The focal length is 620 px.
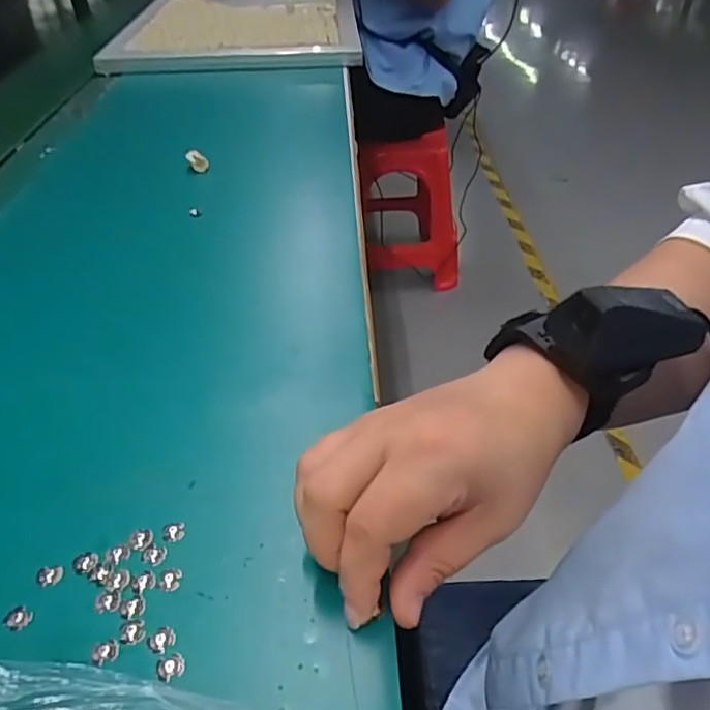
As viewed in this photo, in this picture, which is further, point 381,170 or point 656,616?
point 381,170

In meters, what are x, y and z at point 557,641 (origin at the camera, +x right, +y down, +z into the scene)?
(0.086, 0.122, 0.258)

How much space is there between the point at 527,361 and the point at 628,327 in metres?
0.052

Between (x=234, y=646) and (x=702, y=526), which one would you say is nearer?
(x=702, y=526)

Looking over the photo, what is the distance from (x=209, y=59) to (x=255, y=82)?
0.067 m

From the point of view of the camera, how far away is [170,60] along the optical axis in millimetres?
880

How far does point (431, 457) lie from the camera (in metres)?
0.227

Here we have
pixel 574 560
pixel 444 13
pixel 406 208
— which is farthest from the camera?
pixel 406 208

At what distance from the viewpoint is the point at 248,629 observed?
23.9 centimetres

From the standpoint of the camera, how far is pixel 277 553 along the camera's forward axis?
0.267 metres

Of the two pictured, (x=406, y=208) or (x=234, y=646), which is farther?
(x=406, y=208)

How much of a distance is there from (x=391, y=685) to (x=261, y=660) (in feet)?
0.164

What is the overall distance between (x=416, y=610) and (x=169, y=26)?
3.251 ft

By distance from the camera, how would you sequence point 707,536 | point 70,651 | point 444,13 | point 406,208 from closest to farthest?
point 707,536
point 70,651
point 444,13
point 406,208

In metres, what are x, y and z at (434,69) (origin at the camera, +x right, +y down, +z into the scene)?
(0.174, -0.626, 1.396)

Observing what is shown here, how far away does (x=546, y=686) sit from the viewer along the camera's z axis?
0.252m

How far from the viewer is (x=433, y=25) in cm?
133.7

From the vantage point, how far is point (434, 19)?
4.350 ft

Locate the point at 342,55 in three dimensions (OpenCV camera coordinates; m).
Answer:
(-0.018, -0.412, 0.874)

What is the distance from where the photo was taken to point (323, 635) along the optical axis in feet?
0.773

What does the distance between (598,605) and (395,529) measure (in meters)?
0.091

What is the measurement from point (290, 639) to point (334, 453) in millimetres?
74

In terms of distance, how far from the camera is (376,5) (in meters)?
1.357
